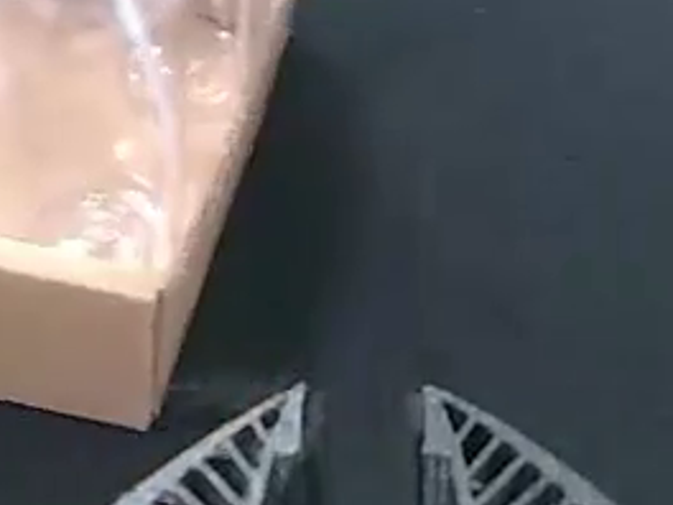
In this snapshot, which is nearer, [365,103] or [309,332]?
[309,332]

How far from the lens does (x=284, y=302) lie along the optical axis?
285 mm

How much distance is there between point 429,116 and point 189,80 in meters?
0.068

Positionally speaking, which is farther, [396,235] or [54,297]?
[396,235]

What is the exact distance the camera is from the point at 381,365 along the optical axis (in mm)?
276

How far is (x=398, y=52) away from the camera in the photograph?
0.343 meters

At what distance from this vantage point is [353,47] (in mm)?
342

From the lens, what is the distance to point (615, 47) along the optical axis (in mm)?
354

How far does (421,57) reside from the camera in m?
0.342

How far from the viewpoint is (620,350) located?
0.285 m

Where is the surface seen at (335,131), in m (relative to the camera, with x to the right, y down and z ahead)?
(0.000, -0.034, 0.321)

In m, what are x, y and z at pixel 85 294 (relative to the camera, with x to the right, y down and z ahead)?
(-0.048, 0.008, 0.229)

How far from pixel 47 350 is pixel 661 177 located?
0.175 meters

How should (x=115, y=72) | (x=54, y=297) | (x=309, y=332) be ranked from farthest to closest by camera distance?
(x=115, y=72) → (x=309, y=332) → (x=54, y=297)

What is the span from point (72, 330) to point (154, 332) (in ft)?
0.053

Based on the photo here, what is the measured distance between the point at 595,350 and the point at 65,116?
15.2 cm

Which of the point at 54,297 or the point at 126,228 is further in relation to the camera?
the point at 126,228

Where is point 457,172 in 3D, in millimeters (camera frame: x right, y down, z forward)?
(33, -22, 315)

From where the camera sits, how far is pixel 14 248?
229mm

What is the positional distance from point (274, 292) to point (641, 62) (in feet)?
0.472

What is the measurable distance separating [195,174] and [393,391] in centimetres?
8.1

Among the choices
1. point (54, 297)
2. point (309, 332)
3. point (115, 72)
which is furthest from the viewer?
point (115, 72)

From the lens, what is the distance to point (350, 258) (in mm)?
295
